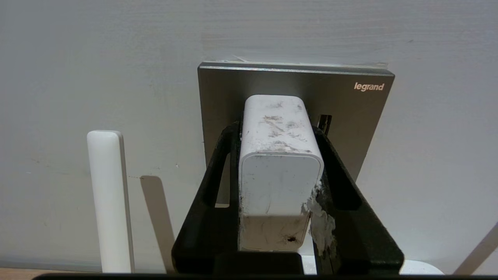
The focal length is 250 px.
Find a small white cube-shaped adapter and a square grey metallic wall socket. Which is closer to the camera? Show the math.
Small white cube-shaped adapter: pixel (277, 163), depth ~ 9.1 cm
Square grey metallic wall socket: pixel (350, 112), depth ~ 12.4 cm
Comparison: 9.1 < 12.4
Closer to the camera: small white cube-shaped adapter
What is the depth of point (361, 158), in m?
0.141
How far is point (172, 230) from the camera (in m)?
0.189
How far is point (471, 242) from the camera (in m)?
0.187
